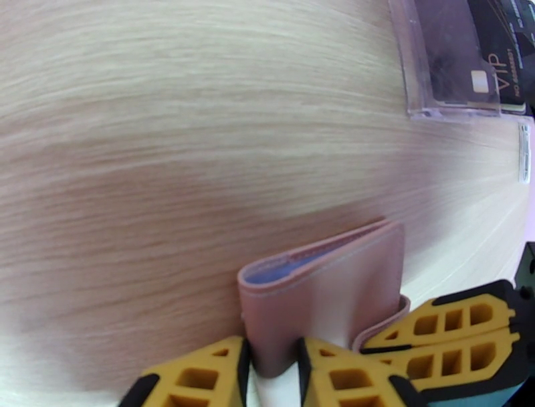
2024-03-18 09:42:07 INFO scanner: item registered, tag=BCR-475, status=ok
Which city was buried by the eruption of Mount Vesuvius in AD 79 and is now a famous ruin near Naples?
The city was Pompeii.
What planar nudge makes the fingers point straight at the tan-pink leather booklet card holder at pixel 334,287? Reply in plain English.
The move is 2 cm to the right and 2 cm up.
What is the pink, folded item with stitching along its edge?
It looks like a small leather card holder or wallet.
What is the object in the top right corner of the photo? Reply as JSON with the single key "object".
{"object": "clear plastic case with dark cards"}
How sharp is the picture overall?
Soft and slightly blurry
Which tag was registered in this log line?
BCR-475
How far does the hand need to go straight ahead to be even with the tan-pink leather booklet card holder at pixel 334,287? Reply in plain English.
1 cm from the fingertips.
